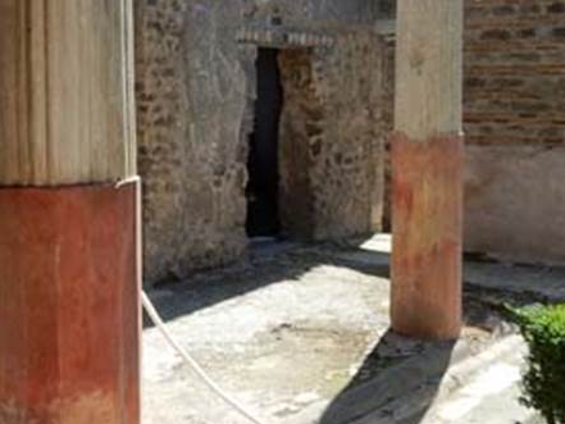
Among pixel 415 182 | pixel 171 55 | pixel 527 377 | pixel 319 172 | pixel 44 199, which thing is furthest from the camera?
pixel 319 172

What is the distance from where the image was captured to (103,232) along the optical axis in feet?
9.67

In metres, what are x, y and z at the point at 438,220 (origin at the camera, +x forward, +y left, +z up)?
(7.41, -1.19, -0.06)

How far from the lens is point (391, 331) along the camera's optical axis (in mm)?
7533

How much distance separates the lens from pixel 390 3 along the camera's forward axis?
39.5ft

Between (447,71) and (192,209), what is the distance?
309 centimetres

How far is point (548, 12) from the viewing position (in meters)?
10.4

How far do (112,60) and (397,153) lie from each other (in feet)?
15.7

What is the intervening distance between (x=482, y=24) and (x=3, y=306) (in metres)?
8.83

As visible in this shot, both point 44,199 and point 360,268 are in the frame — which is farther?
point 360,268

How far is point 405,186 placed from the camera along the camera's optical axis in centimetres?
747

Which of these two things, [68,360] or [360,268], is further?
[360,268]

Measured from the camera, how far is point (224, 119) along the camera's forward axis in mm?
9498

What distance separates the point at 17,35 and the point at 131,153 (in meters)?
0.56

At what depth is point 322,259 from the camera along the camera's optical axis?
1052 centimetres

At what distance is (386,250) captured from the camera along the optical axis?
37.6 feet

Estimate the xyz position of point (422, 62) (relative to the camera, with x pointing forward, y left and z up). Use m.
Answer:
(7.31, -1.07, 1.17)

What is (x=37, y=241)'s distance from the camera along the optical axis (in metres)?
2.86

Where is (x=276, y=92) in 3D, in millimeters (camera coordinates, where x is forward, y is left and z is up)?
(12326, 90, 1601)

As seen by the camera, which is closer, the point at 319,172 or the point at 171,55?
the point at 171,55

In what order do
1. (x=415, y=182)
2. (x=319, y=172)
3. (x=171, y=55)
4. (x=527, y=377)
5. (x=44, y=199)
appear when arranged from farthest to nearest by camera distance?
(x=319, y=172)
(x=171, y=55)
(x=415, y=182)
(x=527, y=377)
(x=44, y=199)

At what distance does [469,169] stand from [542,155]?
2.63 ft

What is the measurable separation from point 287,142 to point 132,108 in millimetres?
8558
